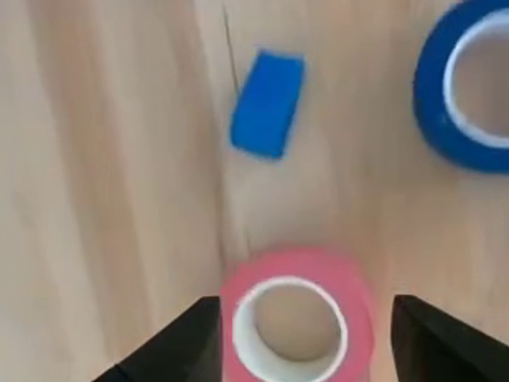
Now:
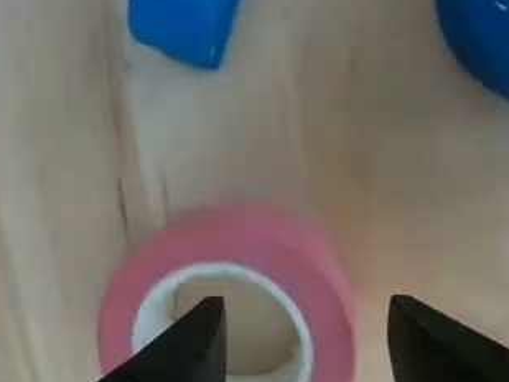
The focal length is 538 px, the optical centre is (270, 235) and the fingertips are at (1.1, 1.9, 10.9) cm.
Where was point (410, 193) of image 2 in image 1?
[407, 230]
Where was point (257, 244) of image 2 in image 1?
[309, 264]
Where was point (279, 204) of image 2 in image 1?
[322, 241]
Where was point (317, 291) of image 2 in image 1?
[350, 294]
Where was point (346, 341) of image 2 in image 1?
[368, 328]
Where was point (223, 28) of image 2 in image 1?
[284, 133]
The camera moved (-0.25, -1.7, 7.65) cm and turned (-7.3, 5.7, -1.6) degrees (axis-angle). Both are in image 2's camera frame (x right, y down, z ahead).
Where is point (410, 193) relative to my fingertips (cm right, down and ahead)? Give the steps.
Same point in image 1: (407, 230)
Lens distortion: small
Corrected for the turn = (407, 230) rotated by (7.3, -5.7, 1.6) degrees = (353, 165)
Parallax in x = 353 − 410 = -57 px
Pixels from centre = 353 − 270 = 83 px
Depth = (focal length × move right − pixels from centre × move ahead) / parallax = (538 × (-0.25) − 83 × 7.65) / (-57) = (-134.5 − 634.95) / (-57) = -769.45 / (-57) = 13.5 cm
Right of the camera = (x − centre x) × depth / focal length = (410 − 270) × 13.5 / 538 = 3.5 cm
Down from the camera = (y − centre y) × depth / focal length = (193 − 235) × 13.5 / 538 = -1.1 cm
Offset = (right, down, depth) − fingertips = (3.5, -1.1, 13.5) − (1.1, 1.9, 10.9) = (2.4, -3.0, 2.6) cm
Between the fingers? no
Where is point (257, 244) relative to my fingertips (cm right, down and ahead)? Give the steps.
Same point in image 1: (309, 264)
Lens distortion: small
Corrected for the turn = (309, 264) rotated by (7.3, -5.7, 1.6) degrees = (255, 196)
Parallax in y = 196 − 244 = -48 px
Pixels from centre = 196 − 235 = -39 px
Depth = (focal length × move down − pixels from centre × move ahead) / parallax = (538 × (-1.7) − (-39) × 7.65) / (-48) = (-914.6 − (-298.35)) / (-48) = -616.25 / (-48) = 12.8 cm
Right of the camera = (x − centre x) × depth / focal length = (257 − 270) × 12.8 / 538 = -0.3 cm
Down from the camera = (y − centre y) × depth / focal length = (244 − 235) × 12.8 / 538 = 0.2 cm
Offset = (right, down, depth) − fingertips = (-0.3, 0.2, 12.8) − (1.1, 1.9, 10.9) = (-1.4, -1.7, 1.9) cm
Between the fingers? no
